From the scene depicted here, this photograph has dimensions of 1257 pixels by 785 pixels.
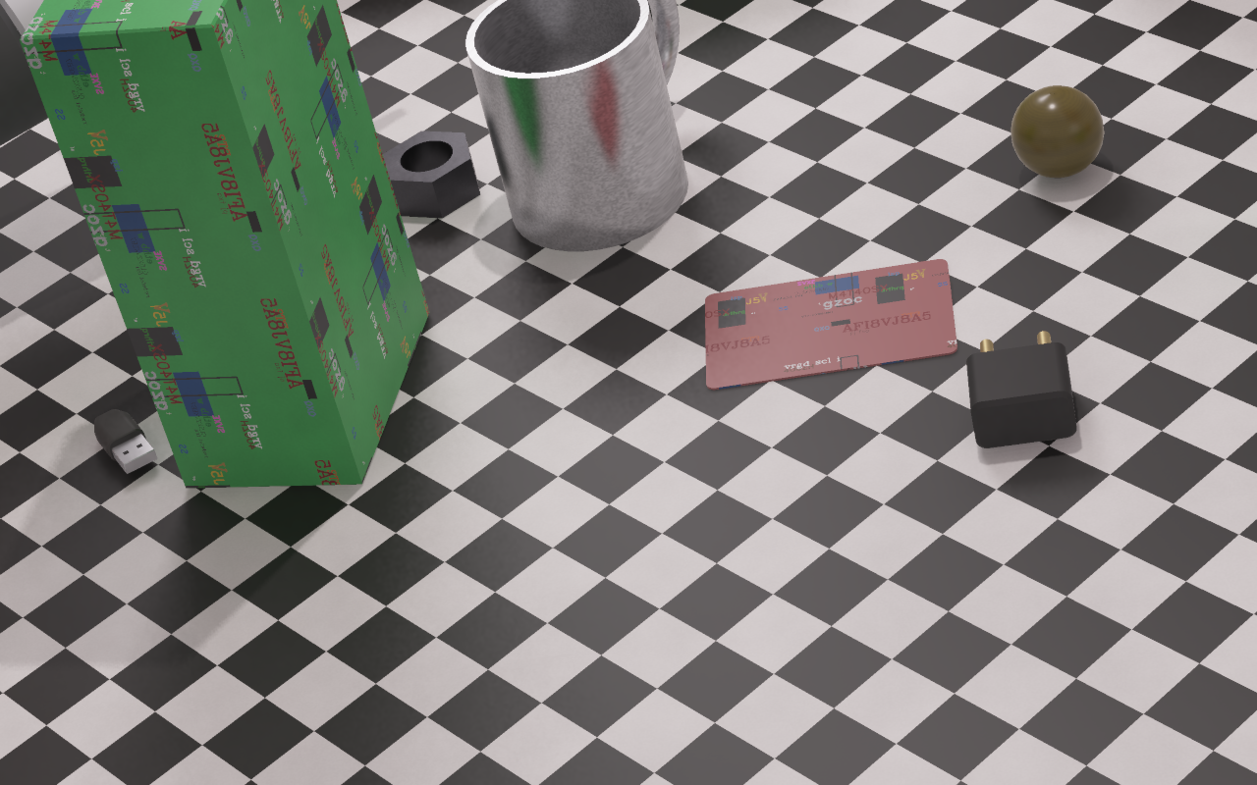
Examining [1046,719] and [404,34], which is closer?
[1046,719]

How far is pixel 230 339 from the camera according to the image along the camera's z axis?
1.05 metres

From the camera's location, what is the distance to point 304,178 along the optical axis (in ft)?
3.40

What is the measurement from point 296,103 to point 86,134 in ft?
0.23

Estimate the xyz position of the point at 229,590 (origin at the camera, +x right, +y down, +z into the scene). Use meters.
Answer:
(-0.132, 0.065, 1.050)

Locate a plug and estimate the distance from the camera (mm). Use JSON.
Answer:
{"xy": [124, 440], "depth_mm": 1114}

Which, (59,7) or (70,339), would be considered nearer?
(59,7)

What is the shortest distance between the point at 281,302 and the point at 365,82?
0.881 feet

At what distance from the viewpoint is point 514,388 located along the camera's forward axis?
1.11 metres

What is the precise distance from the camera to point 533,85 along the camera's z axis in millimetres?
1118

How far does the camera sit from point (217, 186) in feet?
3.31

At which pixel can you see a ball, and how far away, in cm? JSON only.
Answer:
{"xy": [1057, 131], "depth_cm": 111.6}

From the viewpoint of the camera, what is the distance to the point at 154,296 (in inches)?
41.05

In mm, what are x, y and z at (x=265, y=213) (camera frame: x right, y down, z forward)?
(-115, -57, 1011)

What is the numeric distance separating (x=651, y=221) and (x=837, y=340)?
0.10m

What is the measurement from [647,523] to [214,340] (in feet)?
0.51

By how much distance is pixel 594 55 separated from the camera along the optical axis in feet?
3.88

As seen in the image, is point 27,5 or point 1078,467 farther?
point 27,5

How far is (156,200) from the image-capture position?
1.02 m
